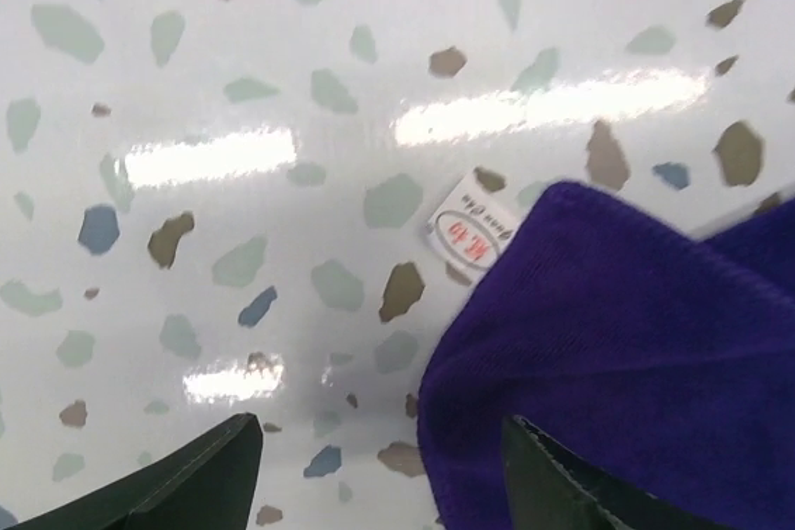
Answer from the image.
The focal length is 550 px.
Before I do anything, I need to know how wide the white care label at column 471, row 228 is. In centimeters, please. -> About 2.4cm
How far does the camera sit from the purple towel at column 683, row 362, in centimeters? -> About 17.5cm
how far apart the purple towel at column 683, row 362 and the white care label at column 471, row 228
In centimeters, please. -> About 8.1cm
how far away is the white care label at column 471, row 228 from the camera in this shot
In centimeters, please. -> About 16.9cm
